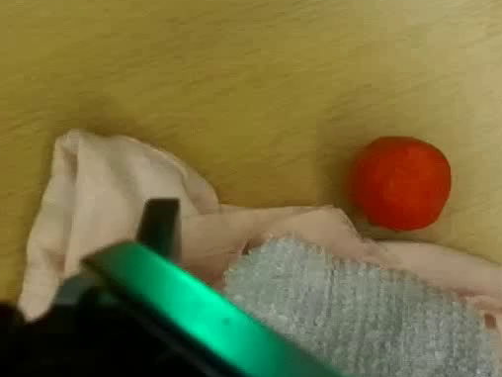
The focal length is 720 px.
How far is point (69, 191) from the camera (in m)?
0.350
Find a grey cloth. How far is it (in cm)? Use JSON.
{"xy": [356, 312], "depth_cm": 26.4}
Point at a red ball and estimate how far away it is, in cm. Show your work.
Pixel: (400, 181)
Edges: (396, 136), (396, 233)
Apparent size = 233 - 136 = 97 px
Physical size ≈ 4.6 cm
Depth = focal length × physical size / apparent size = 720 × 4.6 / 97 = 34.1 cm
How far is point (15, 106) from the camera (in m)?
0.360
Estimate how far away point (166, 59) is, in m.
0.362
